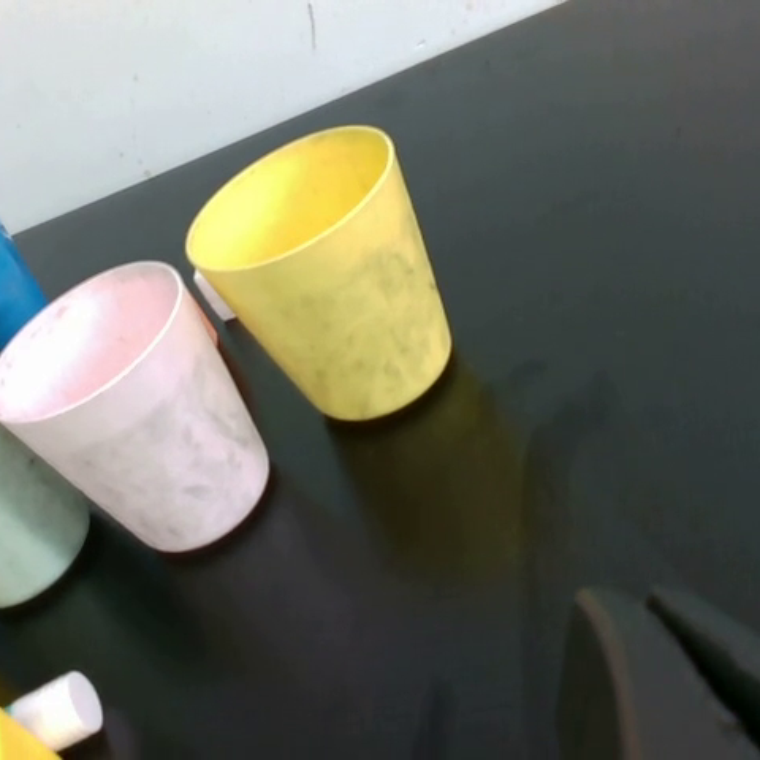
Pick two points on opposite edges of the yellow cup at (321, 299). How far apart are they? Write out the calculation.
Physical size ≈ 10.3 cm
Edges: (274, 150), (361, 422)
Apparent size = √((361 - 274)² + (422 - 150)²) = 286 px
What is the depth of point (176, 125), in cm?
57.7
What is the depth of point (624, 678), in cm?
9.2
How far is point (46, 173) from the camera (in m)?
0.610
